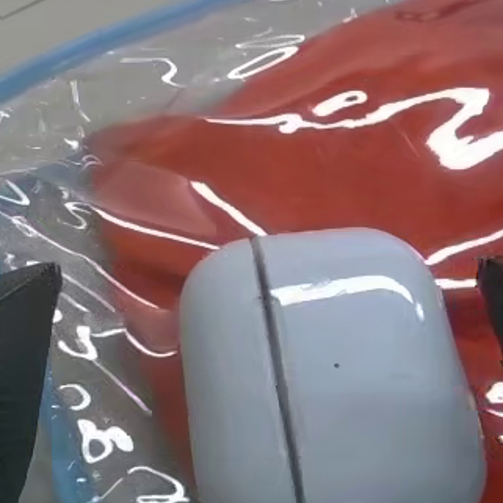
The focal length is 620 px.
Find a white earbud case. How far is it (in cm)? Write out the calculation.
Position in the image: (329, 383)
Edge pixels: (188, 409), (465, 379)
Size in the image = √((465 - 188)² + (409 - 379)²) = 279 px
Actual size ≈ 4.4 cm
Depth = focal length × actual size / size in the image = 620 × 4.4 / 279 = 9.8 cm
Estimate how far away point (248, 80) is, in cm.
15.9
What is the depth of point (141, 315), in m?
0.13
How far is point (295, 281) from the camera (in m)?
0.10
